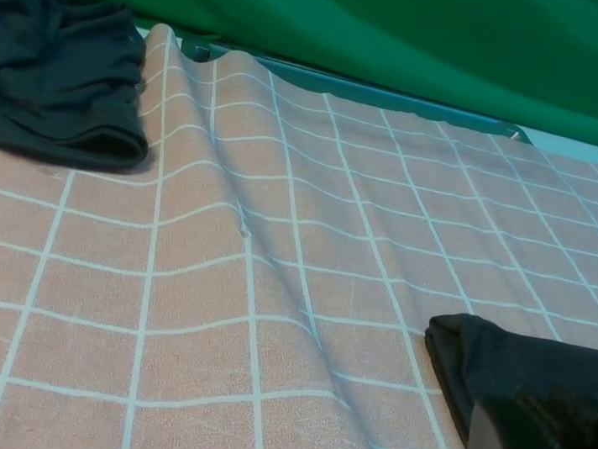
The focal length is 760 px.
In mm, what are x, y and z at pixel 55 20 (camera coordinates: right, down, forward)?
(-163, -136, 506)

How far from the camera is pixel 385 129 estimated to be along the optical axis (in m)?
0.604

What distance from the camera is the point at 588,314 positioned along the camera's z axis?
1.519 feet

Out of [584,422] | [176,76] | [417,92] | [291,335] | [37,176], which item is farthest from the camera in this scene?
[417,92]

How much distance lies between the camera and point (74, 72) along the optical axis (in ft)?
1.573

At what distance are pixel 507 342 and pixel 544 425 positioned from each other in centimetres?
29.4

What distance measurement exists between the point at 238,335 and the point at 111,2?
1.044 feet

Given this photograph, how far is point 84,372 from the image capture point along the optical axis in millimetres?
294

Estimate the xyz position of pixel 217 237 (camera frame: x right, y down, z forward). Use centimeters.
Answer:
(-4.0, 0.6, 37.1)

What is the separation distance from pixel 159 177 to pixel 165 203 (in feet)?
0.098

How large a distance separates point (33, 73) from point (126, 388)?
0.836 ft

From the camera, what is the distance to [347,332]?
1.220ft

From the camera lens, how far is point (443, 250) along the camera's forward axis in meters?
0.474

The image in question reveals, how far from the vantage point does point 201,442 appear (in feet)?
0.928

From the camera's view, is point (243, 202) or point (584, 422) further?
point (243, 202)

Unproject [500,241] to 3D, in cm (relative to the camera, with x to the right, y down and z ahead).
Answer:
(13.1, 1.2, 50.5)

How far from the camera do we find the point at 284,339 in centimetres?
31.9

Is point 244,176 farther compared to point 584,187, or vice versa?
point 584,187

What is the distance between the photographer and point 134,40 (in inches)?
21.20

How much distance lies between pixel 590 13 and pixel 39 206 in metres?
0.505

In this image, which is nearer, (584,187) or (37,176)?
(37,176)

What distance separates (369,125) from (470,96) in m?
0.135

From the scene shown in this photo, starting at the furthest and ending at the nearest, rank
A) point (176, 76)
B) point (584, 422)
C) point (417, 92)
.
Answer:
point (417, 92) > point (176, 76) > point (584, 422)
